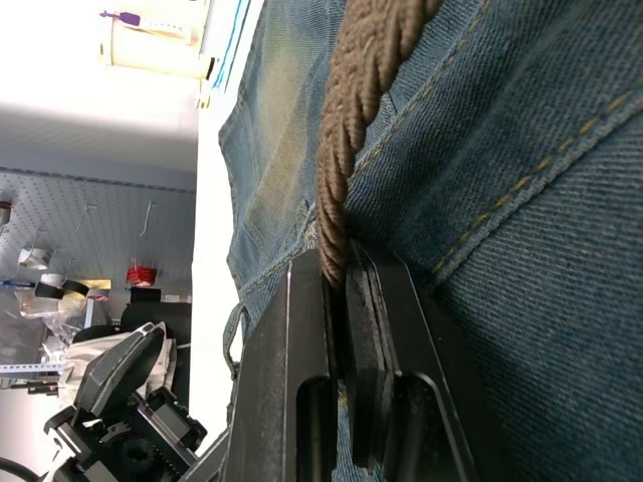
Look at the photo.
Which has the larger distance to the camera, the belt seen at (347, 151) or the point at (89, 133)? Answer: The point at (89, 133)
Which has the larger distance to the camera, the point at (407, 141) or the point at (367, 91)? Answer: The point at (407, 141)
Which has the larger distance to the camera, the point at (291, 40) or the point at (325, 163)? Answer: The point at (291, 40)
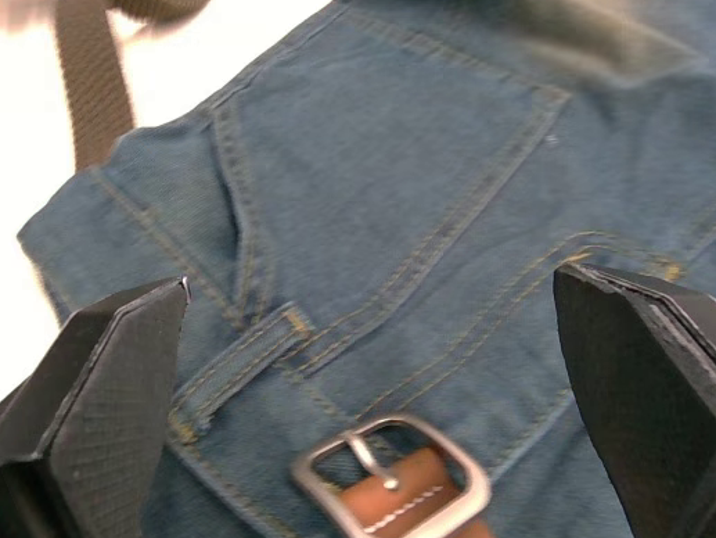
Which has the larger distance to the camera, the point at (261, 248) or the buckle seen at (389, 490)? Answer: The point at (261, 248)
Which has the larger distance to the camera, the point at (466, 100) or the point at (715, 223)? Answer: The point at (466, 100)
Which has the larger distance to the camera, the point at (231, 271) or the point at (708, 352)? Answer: The point at (231, 271)
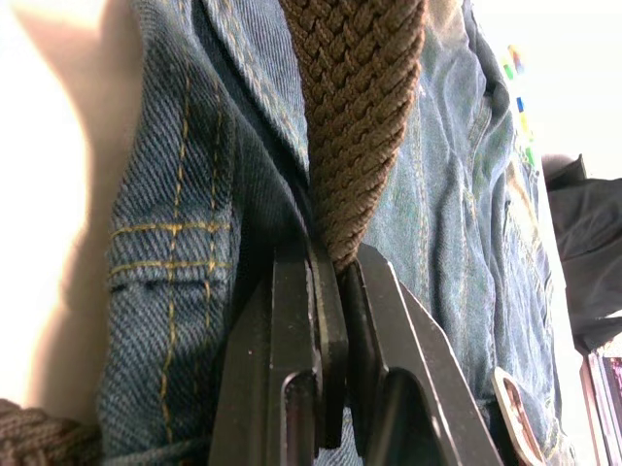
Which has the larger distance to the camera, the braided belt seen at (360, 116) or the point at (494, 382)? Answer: The point at (494, 382)
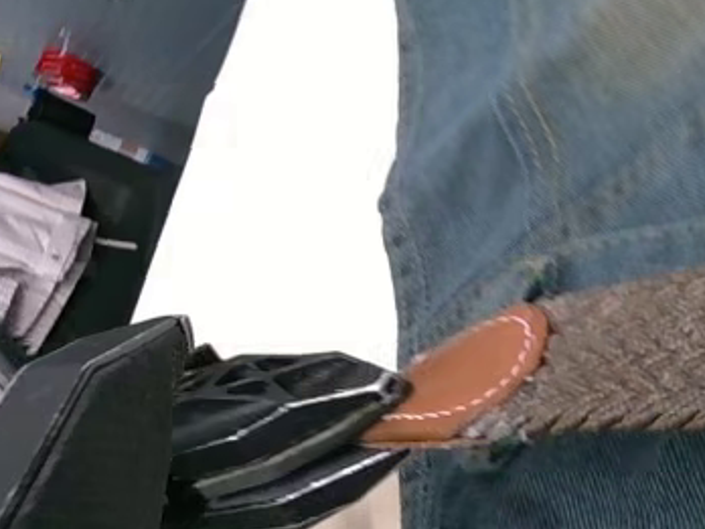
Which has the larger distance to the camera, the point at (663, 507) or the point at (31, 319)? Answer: The point at (31, 319)
